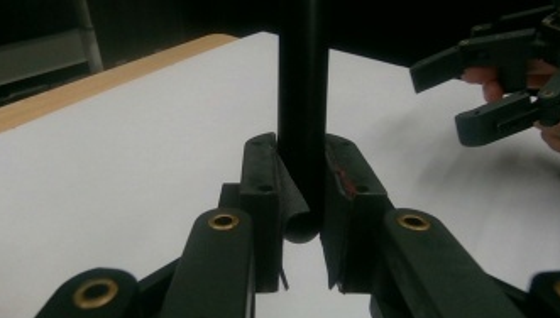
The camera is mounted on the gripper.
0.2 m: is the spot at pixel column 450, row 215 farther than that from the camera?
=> Yes
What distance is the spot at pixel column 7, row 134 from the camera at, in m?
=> 0.321 m
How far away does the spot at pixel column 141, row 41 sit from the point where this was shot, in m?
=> 1.968 m
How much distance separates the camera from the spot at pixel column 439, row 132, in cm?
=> 36.5 cm
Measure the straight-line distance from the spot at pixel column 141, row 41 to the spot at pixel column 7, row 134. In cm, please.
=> 183.8 cm
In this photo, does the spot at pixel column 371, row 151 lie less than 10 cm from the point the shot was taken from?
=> No
